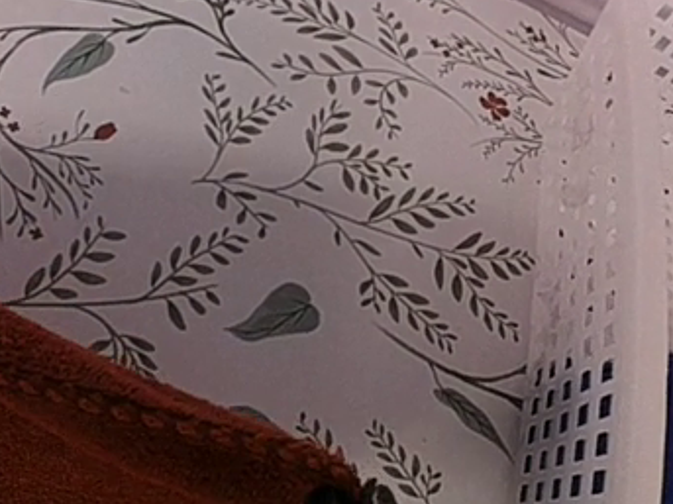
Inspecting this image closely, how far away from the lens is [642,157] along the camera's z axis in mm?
163

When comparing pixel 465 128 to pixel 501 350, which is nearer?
pixel 501 350

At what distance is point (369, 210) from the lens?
0.251 m

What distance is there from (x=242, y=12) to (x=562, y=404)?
0.192m

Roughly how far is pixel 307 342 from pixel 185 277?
4.6 cm

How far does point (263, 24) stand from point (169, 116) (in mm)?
61

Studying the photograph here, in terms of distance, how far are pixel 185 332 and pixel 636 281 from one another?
137mm

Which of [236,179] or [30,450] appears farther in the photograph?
[236,179]

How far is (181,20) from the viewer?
0.247 metres

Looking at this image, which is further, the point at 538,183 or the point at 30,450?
the point at 538,183

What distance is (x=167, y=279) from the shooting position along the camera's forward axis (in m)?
0.215

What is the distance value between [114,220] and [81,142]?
31 mm

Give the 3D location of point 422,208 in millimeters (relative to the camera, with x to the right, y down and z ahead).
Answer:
(34, -17, 261)

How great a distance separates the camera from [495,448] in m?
0.240

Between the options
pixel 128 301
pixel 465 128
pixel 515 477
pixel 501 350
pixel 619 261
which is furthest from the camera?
pixel 465 128

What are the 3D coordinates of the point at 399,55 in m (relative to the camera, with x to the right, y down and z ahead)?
(0.028, -0.085, 0.282)

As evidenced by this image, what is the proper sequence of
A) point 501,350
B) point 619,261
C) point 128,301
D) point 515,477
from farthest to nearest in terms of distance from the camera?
point 501,350 → point 515,477 → point 128,301 → point 619,261

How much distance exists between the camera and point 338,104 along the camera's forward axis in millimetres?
262

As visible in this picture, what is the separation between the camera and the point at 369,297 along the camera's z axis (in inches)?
9.45

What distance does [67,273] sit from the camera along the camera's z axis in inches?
8.00

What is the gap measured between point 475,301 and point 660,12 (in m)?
0.146

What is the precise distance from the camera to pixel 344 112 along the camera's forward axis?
0.262 metres

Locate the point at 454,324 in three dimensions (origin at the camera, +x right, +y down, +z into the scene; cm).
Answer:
(4.4, 2.8, 25.0)
